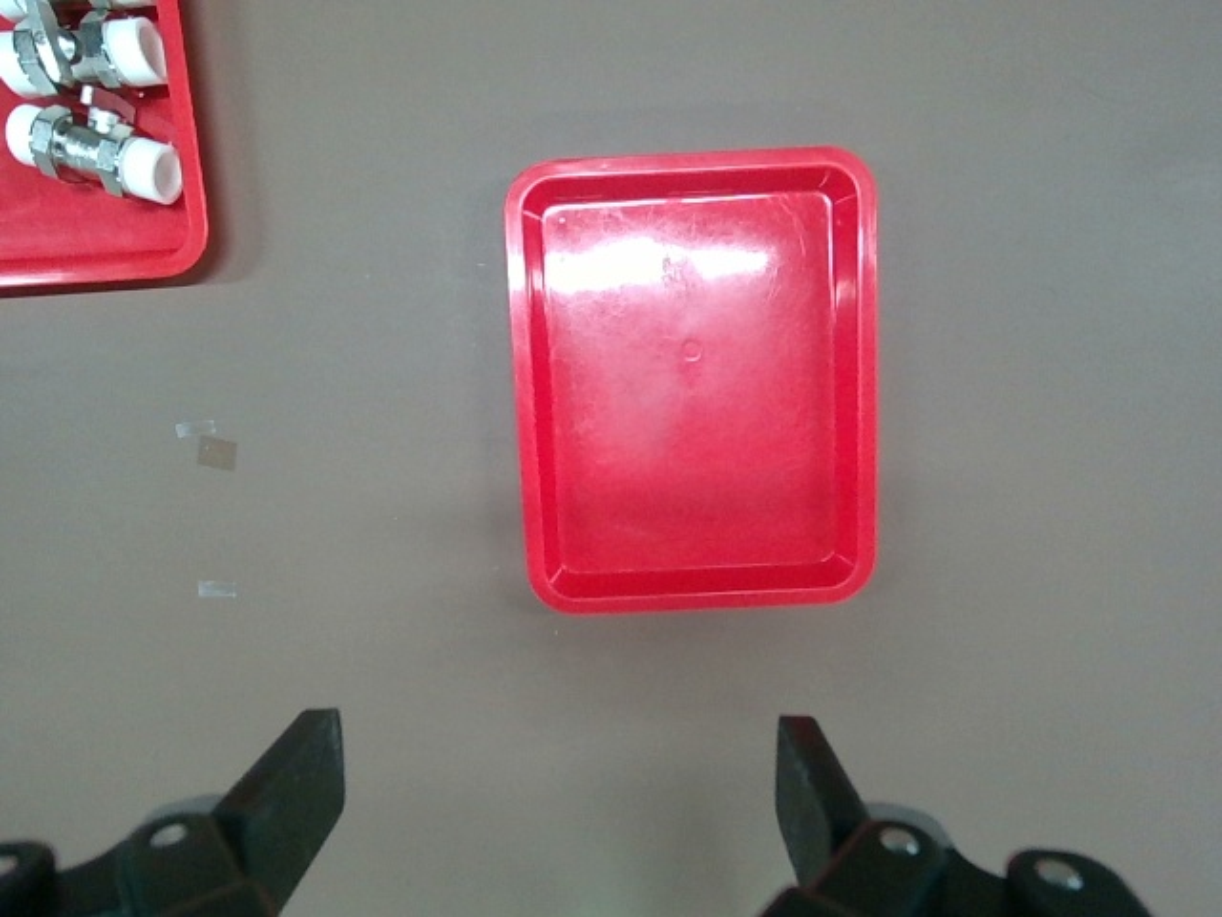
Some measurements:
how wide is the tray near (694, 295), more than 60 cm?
nope
